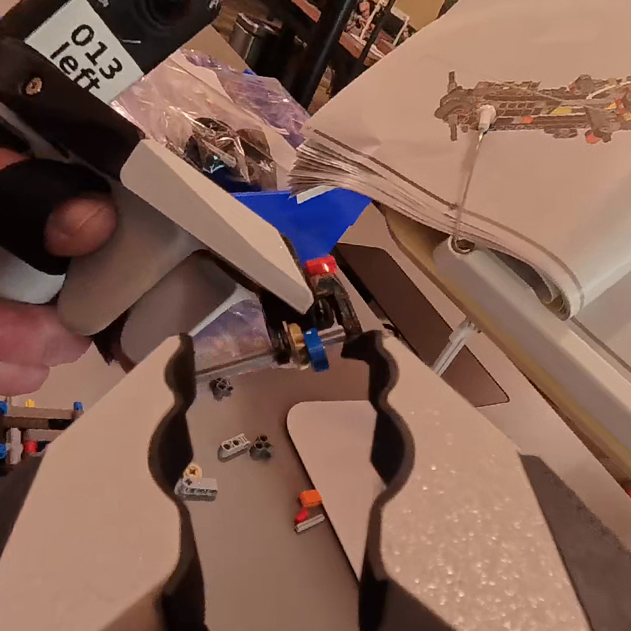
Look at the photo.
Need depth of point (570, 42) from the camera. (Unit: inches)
~13.7 in.
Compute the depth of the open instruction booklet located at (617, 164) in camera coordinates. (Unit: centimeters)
~28.0 cm.
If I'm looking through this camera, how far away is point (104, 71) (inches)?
~9.3 in.
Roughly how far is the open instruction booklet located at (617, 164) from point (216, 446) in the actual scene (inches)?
~10.4 in.
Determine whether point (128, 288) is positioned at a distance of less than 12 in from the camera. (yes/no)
Yes.
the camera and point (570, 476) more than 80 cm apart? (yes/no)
No.
